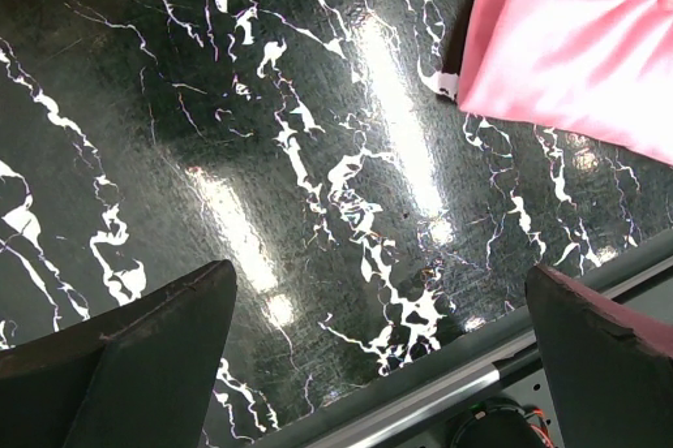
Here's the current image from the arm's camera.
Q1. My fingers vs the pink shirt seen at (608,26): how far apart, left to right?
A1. Estimate: 13.0 cm right.

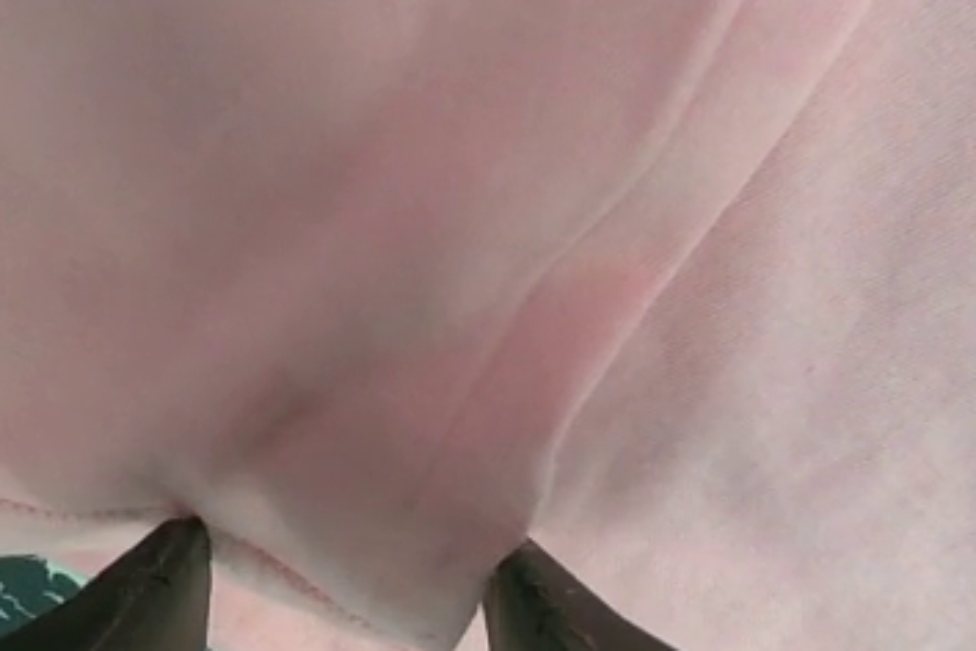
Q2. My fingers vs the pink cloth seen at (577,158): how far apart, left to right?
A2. Estimate: 2.5 cm right.

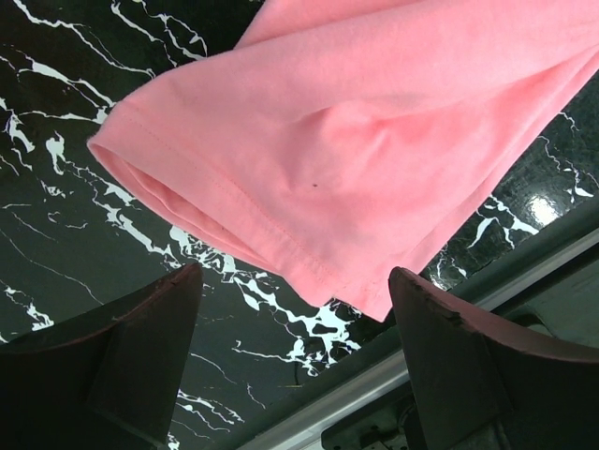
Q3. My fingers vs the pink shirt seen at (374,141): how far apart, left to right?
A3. Estimate: 3.7 cm right.

